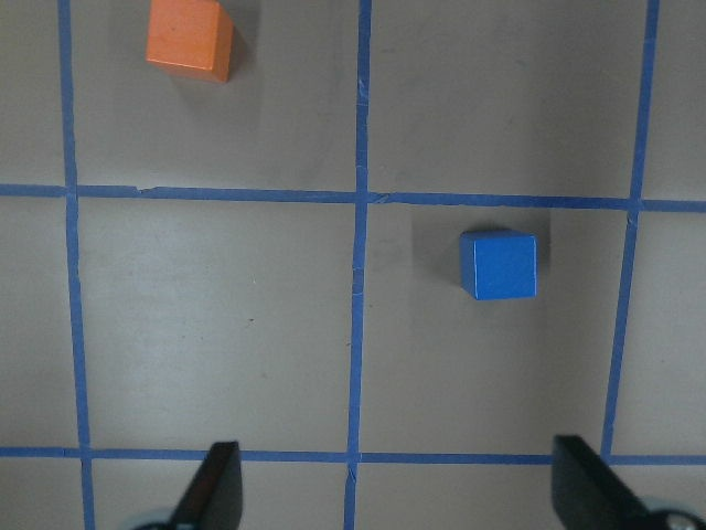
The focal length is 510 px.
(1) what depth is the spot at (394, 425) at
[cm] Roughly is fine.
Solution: About 47 cm
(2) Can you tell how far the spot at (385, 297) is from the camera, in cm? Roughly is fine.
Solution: About 46 cm
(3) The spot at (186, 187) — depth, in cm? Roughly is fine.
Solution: About 44 cm
